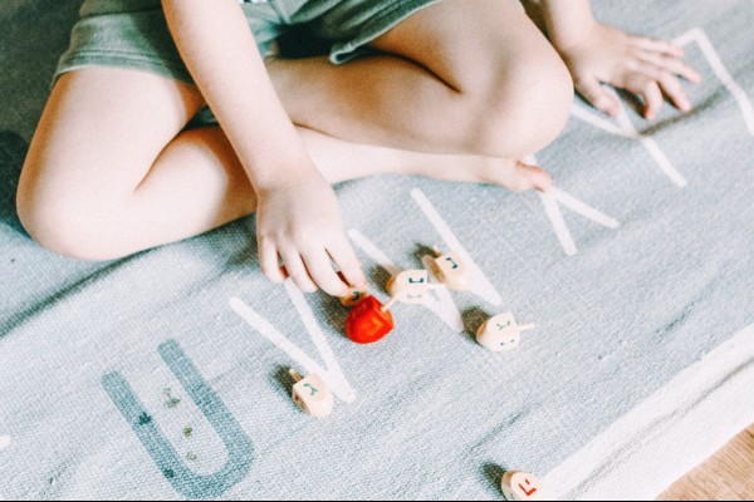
Seen from the camera, the spot at (108, 24) lies at a depth of 28 in.
The segment joining the red dreidel @ (370, 321) and the wooden dreidel @ (502, 333) has a length of 3 in.
The distance of the spot at (270, 191) from the spot at (108, 24) is about 6 in.
From the lens, the red dreidel @ (370, 321) is about 27 in away.
The wooden dreidel @ (502, 333) sits 27 in from the camera.
The range from the camera to the spot at (270, 191) is 27 in.
Taking depth into account, the spot at (166, 72) and the spot at (425, 104) are 6 in apart.
